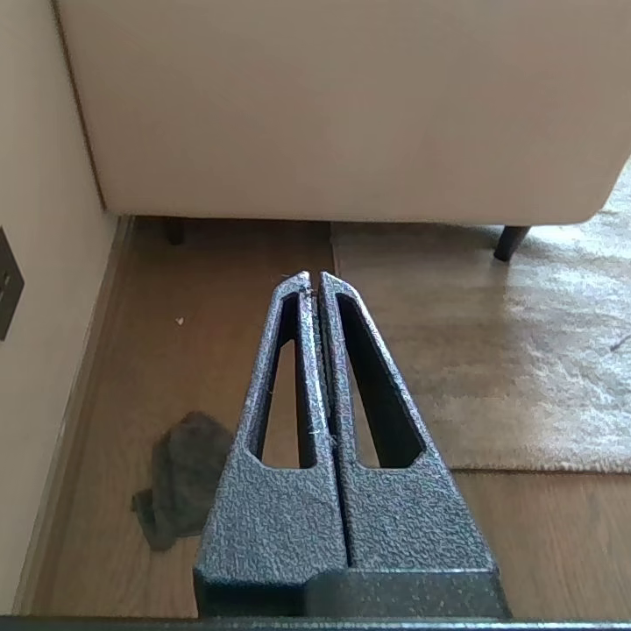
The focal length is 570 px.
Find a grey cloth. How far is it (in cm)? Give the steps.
Location: (173, 505)
Endpoints: (152, 549), (207, 415)
Size in pixels = sqrt((207 - 152)**2 + (549 - 415)**2) = 145 px
True size ~ 21.3 cm
Distance = focal length * true size / size in pixels = 570 * 21.3 / 145 = 83.7 cm
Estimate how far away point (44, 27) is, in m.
0.680
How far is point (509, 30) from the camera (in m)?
0.730
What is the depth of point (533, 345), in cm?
99.0
